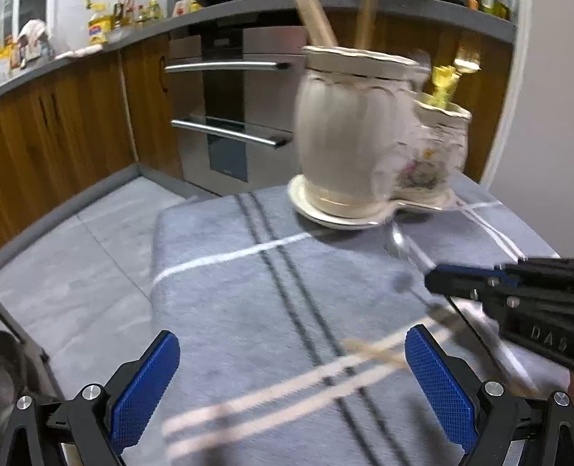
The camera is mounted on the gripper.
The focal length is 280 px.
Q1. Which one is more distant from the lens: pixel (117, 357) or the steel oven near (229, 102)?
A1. The steel oven near (229, 102).

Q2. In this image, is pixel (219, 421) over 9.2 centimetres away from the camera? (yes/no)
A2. Yes.

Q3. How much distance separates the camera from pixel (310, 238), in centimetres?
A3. ~24.5 centimetres.

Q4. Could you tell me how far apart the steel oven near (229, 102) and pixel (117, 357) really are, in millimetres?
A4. ~815 millimetres.

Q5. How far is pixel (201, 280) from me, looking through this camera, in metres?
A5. ~0.203 metres.

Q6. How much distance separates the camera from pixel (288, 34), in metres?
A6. ~0.557 metres.

